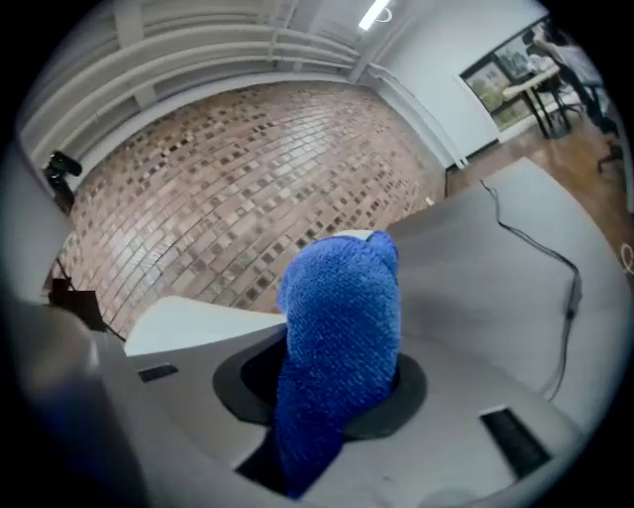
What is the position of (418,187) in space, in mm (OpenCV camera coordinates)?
(1160, -749, 1445)

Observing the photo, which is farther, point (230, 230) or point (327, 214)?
point (327, 214)

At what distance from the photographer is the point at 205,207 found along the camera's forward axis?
590 millimetres

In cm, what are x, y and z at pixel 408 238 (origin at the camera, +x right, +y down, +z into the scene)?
(39.1, -5.9, 58.2)

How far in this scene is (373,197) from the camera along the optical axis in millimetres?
1050

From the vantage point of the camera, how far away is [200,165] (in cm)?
60.7

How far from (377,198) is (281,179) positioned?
2.379 feet

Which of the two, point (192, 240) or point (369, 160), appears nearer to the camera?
point (192, 240)

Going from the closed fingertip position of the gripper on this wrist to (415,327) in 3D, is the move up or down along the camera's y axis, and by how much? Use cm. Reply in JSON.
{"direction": "down", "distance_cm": 12.4}

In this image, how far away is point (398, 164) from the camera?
54.21 inches

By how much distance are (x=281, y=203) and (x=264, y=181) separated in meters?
0.162

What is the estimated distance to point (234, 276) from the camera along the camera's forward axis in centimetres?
59.4

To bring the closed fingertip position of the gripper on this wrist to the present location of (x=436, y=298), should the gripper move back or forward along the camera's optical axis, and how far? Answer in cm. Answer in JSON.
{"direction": "forward", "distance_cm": 19.5}

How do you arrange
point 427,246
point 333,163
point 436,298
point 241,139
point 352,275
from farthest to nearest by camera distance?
1. point 333,163
2. point 241,139
3. point 427,246
4. point 436,298
5. point 352,275

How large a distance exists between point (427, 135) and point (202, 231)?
12.262ft

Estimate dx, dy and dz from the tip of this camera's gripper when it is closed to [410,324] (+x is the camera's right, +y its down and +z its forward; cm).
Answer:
(23.3, 12.4, 20.2)

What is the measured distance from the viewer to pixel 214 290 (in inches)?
21.64

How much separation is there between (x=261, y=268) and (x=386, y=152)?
1.656 m

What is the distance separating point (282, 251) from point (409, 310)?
0.566m

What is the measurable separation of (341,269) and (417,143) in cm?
315.2

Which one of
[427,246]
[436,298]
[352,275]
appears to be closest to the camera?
[352,275]

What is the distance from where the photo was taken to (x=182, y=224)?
1.759ft

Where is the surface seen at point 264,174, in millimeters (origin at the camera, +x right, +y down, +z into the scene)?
(-289, -430, 743)

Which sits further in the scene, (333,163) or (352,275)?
(333,163)

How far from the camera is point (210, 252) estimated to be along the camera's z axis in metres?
0.570

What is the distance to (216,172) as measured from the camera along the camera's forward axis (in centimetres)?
63.7

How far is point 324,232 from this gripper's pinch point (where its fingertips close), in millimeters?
726
